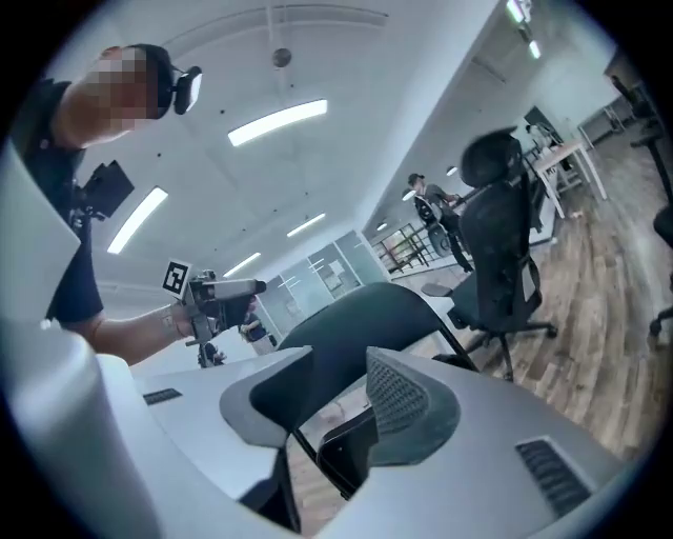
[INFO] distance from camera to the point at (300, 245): 483.8 centimetres
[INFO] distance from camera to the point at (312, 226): 492.5 centimetres
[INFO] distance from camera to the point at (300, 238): 485.7 centimetres
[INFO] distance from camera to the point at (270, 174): 280.6 centimetres
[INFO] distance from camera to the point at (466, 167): 35.2 centimetres
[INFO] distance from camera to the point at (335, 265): 487.7 centimetres
